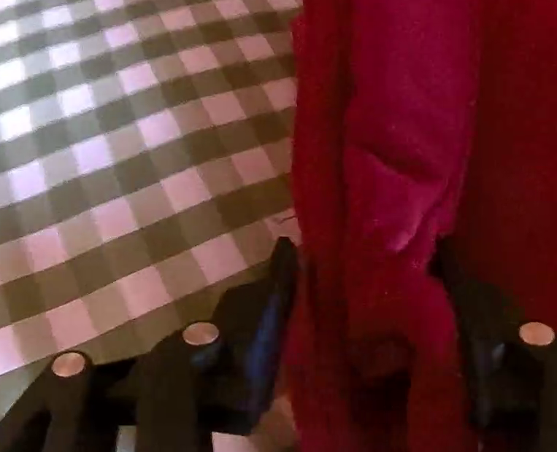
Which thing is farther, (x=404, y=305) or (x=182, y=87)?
(x=182, y=87)

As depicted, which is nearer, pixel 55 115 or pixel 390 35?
pixel 390 35

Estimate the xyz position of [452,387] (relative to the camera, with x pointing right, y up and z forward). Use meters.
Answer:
(0.032, -0.033, 0.080)

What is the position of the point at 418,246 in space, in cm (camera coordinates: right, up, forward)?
(3.3, -0.5, 10.4)

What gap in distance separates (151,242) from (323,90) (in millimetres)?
80

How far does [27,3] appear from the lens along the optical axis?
203 millimetres

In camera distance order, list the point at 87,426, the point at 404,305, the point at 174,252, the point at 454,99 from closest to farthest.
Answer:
the point at 87,426, the point at 404,305, the point at 454,99, the point at 174,252

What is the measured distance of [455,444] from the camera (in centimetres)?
7.6

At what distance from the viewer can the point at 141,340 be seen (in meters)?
0.142

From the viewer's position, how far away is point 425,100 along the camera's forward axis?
0.369ft

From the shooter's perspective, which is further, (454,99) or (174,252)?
(174,252)

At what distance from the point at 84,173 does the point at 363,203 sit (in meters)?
0.114

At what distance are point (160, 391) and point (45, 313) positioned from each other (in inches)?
3.61

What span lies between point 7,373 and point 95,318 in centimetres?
4.0

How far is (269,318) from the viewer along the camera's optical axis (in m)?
0.092

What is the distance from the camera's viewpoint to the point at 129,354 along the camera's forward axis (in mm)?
139

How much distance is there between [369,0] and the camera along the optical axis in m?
0.114

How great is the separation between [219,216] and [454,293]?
95 mm

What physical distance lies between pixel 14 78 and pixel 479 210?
8.10 inches

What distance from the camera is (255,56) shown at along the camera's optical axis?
0.200 meters

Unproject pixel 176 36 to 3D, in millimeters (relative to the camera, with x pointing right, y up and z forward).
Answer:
(-52, 88, 201)

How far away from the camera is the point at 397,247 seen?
10.3 cm

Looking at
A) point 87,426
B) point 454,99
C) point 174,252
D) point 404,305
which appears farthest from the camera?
point 174,252
